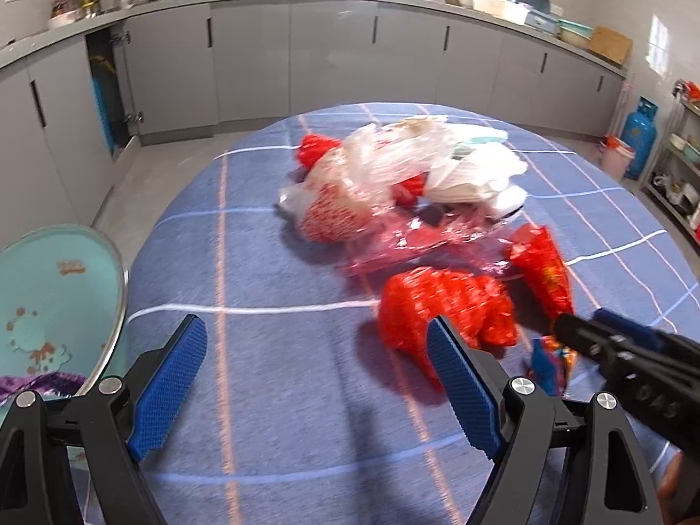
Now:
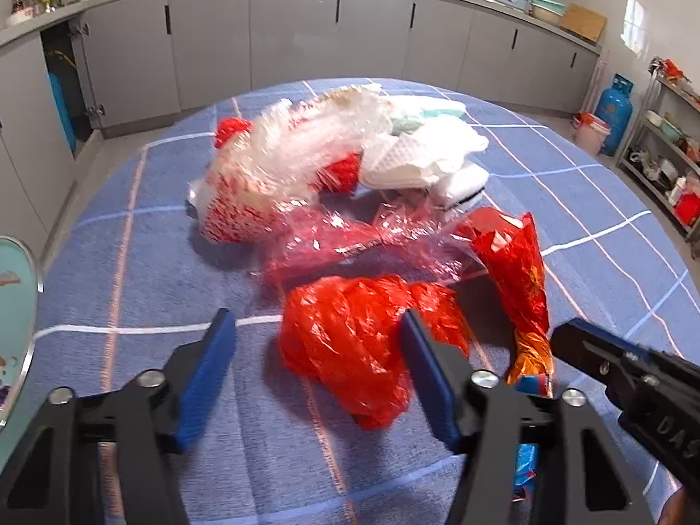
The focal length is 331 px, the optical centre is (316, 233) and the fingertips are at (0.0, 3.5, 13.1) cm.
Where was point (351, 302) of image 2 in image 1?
[444, 285]
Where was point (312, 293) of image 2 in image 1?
[412, 278]
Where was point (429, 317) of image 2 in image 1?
[492, 302]
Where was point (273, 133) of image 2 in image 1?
[365, 151]
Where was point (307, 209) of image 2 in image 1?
[392, 215]
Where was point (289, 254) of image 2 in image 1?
[376, 250]
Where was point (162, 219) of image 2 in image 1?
[253, 218]
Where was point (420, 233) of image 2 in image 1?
[476, 237]
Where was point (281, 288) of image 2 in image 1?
[365, 280]
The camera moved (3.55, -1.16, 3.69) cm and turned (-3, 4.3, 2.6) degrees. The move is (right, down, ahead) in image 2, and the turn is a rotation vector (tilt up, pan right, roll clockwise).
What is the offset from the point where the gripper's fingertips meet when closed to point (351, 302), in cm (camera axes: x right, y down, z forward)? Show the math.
Match in image 1: (444, 285)
Lens distortion: too large to triangulate
Estimated depth ~ 11.4 cm
Right of the camera = (x - centre x) * depth / focal length = (351 - 316) * 11.4 / 331 = 1.2 cm
Down from the camera = (y - centre y) * depth / focal length = (302 - 233) * 11.4 / 331 = 2.4 cm
From the fingertips = (right, down, depth) - fingertips = (1.2, 2.4, 11.4) - (0.0, 3.5, 13.1) = (1.2, -1.1, -1.7) cm
If I closed now, would that point be between the fingertips? maybe
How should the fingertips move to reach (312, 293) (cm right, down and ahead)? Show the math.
Match in image 1: (412, 278)
Lens distortion: small
With the camera's turn undone = (412, 278) rotated by (3, -4.3, -2.6) degrees = (387, 256)
Parallax in x = 387 - 312 = 75 px
Pixels from centre = 387 - 316 = 71 px
Depth = (focal length * move right - pixels from centre * move ahead) / parallax = (331 * 3.55 - 71 * 3.69) / 75 = (1175.05 - 261.99) / 75 = 913.06 / 75 = 12.2 cm
Right of the camera = (x - centre x) * depth / focal length = (312 - 316) * 12.2 / 331 = -0.1 cm
Down from the camera = (y - centre y) * depth / focal length = (293 - 233) * 12.2 / 331 = 2.2 cm
From the fingertips = (right, down, depth) - fingertips = (-0.1, 2.2, 12.2) - (0.0, 3.5, 13.1) = (-0.1, -1.3, -0.9) cm
If I closed now, would that point be between the fingertips? maybe
